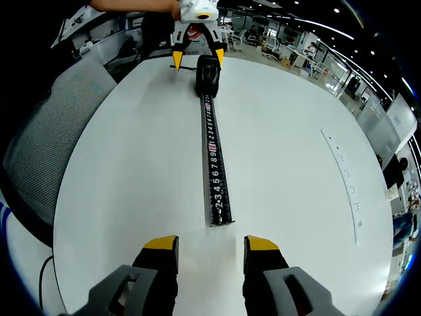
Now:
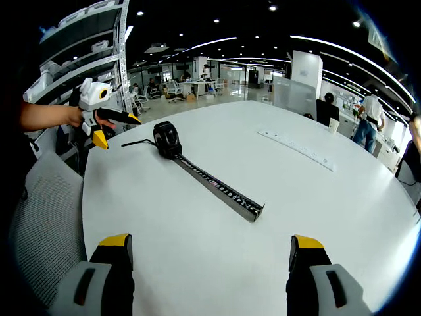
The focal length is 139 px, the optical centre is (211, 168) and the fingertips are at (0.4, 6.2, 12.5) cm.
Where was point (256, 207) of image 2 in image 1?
[224, 214]
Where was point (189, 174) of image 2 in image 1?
[200, 122]
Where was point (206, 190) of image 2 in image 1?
[200, 151]
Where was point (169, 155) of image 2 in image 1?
[198, 92]
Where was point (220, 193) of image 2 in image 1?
[206, 165]
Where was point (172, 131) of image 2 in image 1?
[210, 66]
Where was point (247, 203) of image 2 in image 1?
[221, 201]
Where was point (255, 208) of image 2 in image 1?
[222, 215]
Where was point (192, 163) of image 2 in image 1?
[214, 112]
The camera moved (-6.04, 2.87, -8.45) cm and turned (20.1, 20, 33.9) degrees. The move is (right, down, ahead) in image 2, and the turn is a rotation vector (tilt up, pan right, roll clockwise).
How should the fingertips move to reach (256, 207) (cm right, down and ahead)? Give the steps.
Match in image 1: (224, 214)
Lens distortion: small
With the camera's turn undone = (224, 214) rotated by (-20.1, -20, -33.9) degrees = (220, 271)
Shift in y = 271 − 207 = 64 px
Pixels from centre = 271 − 168 = 103 px
Depth = (focal length × move down − pixels from centre × move ahead) ÷ shift = (139 × 2.87 − 103 × (-8.45)) ÷ 64 = (398.93 − (-870.35)) ÷ 64 = 1269.28 ÷ 64 = 19.8 cm
Right of the camera ≈ 6.7 cm
Down from the camera ≈ 6.0 cm
From the fingertips = (right, down, depth) − fingertips = (6.7, 6.0, 19.8) − (0.4, 6.2, 12.5) = (6.3, -0.2, 7.3) cm
If I closed now, would that point be between the fingertips? no
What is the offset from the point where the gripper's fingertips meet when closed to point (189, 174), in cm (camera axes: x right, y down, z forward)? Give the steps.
Match in image 1: (200, 122)
Lens distortion: small
With the camera's turn undone = (200, 122) rotated by (-20.1, -20, -33.9) degrees = (140, 198)
Shift in x = 140 − 189 = -49 px
Pixels from centre = 140 − 211 = -71 px
Depth = (focal length × move right − pixels from centre × move ahead) ÷ shift = (139 × (-6.04) − (-71) × (-8.45)) ÷ (-49) = (-839.56 − 599.95) ÷ (-49) = -1439.51 ÷ (-49) = 29.4 cm
Right of the camera ≈ -4.8 cm
Down from the camera ≈ 1.4 cm
From the fingertips = (right, down, depth) − fingertips = (-4.8, 1.4, 29.4) − (0.4, 6.2, 12.5) = (-5.2, -4.8, 16.9) cm
If I closed now, would that point be between the fingertips? no
